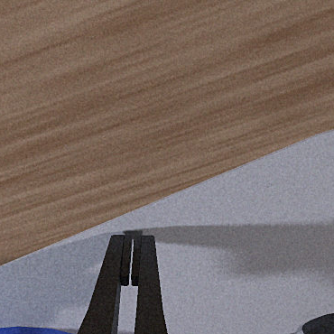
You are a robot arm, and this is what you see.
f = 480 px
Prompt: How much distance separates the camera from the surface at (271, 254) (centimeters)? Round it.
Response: That's 17 cm.

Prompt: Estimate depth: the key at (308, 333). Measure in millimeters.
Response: Its depth is about 210 mm.

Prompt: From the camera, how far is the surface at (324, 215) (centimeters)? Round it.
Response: Roughly 16 cm from the viewpoint.

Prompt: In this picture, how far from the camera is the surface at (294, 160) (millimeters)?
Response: Around 136 mm.

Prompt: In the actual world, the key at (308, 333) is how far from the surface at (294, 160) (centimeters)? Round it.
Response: Around 11 cm, point to point.

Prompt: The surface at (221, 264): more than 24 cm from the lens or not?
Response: nope

